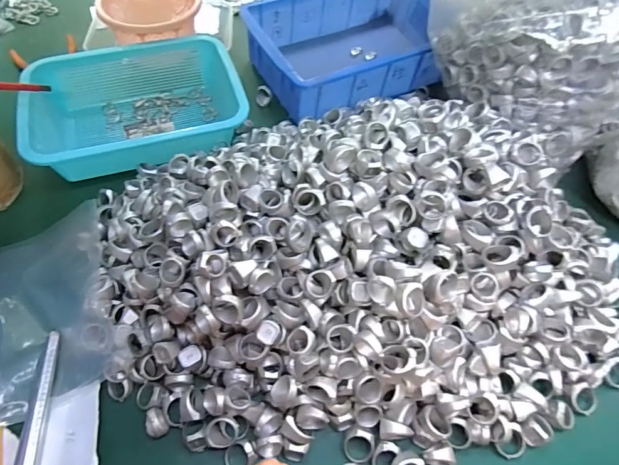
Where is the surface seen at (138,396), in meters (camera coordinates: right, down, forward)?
(-0.162, 0.153, 0.362)

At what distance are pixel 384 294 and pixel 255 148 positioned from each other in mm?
225

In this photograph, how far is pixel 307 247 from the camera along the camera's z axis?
1.244 ft

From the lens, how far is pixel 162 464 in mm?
343

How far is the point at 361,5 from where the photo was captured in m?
0.694

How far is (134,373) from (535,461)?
36.2 centimetres

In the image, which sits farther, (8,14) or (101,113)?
(8,14)

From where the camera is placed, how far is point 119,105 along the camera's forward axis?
0.558 m

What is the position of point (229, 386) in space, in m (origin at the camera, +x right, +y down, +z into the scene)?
(-0.073, 0.138, 0.354)

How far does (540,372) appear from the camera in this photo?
0.402 metres

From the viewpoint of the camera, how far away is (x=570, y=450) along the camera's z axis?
0.382 m

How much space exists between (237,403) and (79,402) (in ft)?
0.472

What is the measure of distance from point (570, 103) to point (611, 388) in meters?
0.301

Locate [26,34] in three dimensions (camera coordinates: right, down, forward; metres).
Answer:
(-0.480, -0.334, 0.635)

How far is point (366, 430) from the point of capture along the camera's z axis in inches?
14.25

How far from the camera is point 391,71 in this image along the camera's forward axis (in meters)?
0.582

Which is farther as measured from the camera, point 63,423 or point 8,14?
point 8,14

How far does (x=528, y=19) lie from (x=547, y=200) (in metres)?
0.193

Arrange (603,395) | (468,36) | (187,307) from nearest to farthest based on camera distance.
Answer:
1. (187,307)
2. (603,395)
3. (468,36)

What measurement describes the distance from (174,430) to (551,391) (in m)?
0.347

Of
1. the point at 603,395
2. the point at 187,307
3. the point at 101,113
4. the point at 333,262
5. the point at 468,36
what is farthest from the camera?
the point at 101,113

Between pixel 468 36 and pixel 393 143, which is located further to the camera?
pixel 468 36

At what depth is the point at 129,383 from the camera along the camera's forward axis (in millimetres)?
359
